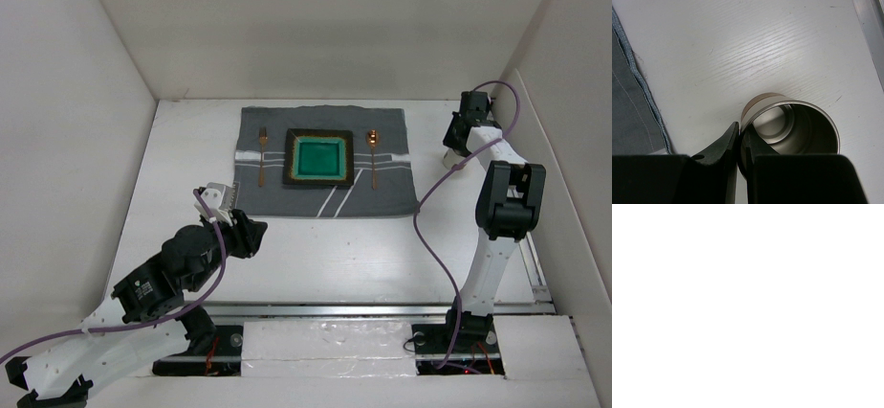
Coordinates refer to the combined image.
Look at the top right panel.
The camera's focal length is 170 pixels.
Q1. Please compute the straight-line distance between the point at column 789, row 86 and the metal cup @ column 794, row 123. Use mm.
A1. roughly 45 mm

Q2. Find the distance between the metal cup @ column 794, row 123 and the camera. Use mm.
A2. roughly 191 mm

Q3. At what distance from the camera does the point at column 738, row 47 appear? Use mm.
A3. roughly 200 mm

